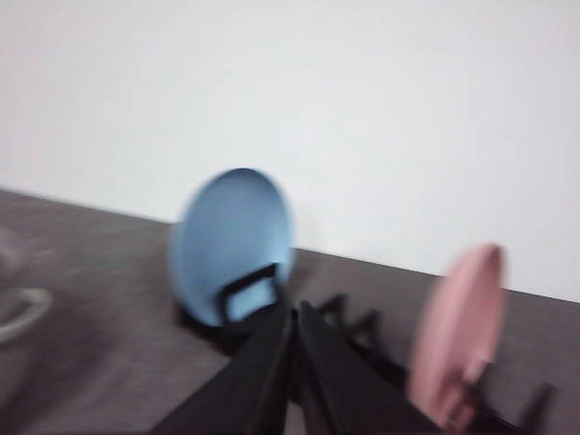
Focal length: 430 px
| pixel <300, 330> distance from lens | 10.8 cm |
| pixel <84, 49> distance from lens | 81.7 cm |
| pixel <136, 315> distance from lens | 56.6 cm |
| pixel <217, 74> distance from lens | 75.9 cm |
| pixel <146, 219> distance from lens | 84.7 cm |
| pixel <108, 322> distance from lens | 54.8 cm |
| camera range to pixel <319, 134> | 73.8 cm |
